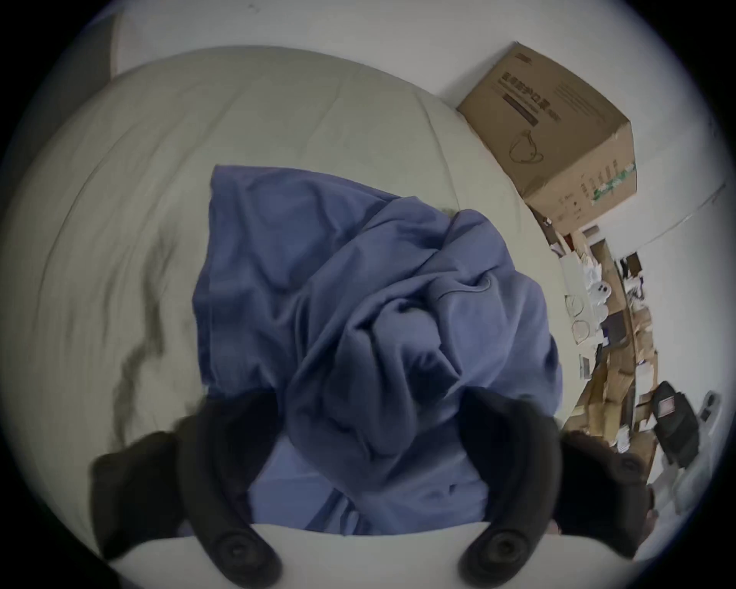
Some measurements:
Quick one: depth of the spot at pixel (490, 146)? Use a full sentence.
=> The camera sees the spot at pixel (490, 146) at a depth of 603 millimetres.
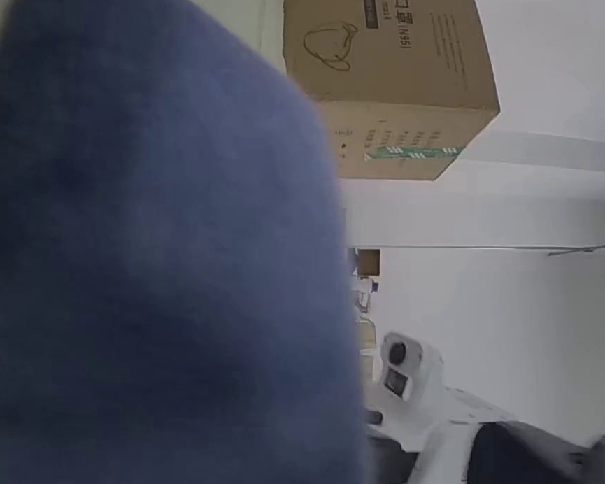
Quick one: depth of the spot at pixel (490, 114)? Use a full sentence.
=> The camera sees the spot at pixel (490, 114) at a depth of 821 millimetres.
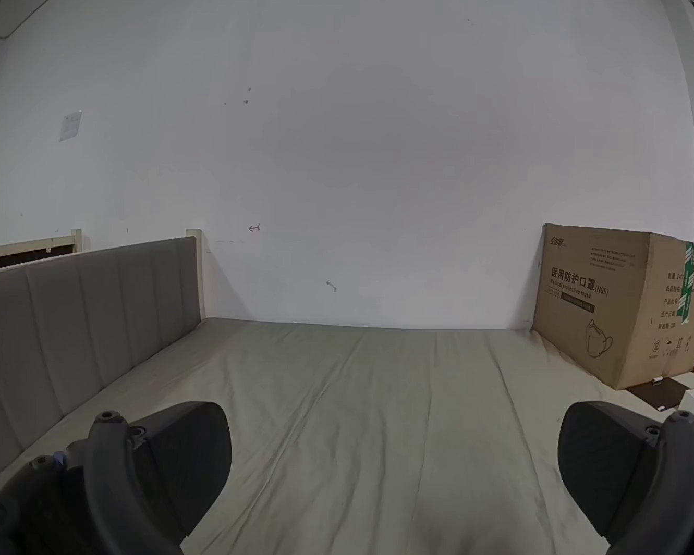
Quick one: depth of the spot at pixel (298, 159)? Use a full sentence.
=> The camera sees the spot at pixel (298, 159) at a depth of 1132 millimetres.
